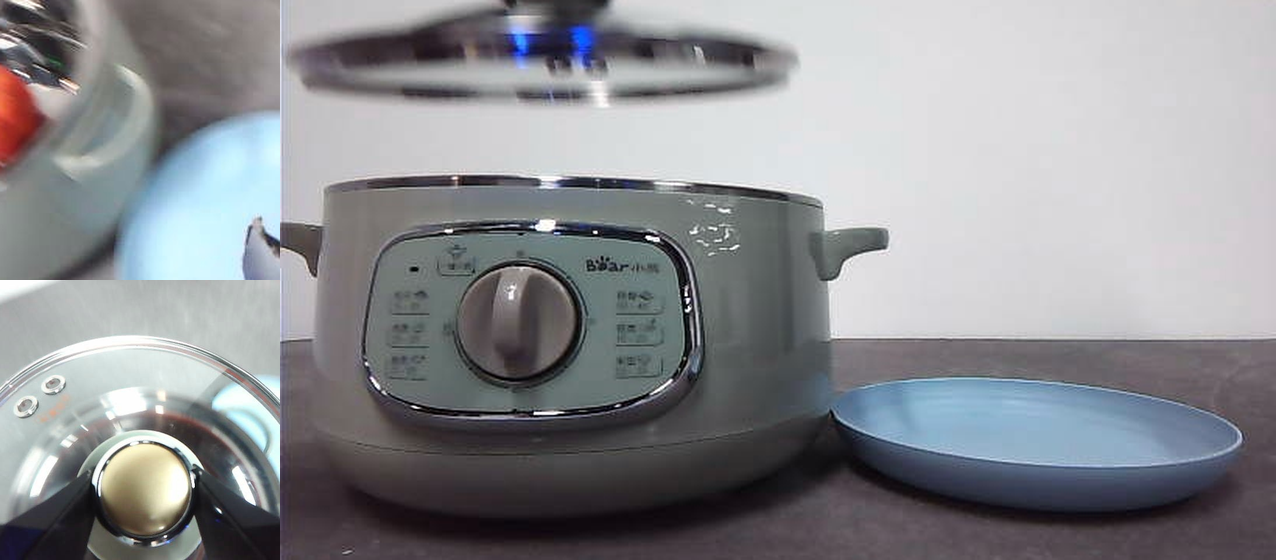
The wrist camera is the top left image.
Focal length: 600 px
[INFO] the steamer seen at [44, 194] observed depth: 35 cm.
[INFO] point [23, 123] observed depth: 41 cm.
[INFO] point [245, 23] observed depth: 50 cm.
[INFO] point [185, 51] observed depth: 51 cm.
[INFO] point [24, 63] observed depth: 49 cm.
[INFO] point [134, 127] observed depth: 33 cm.
[INFO] depth to point [255, 243]: 13 cm.
[INFO] depth at point [91, 144]: 35 cm.
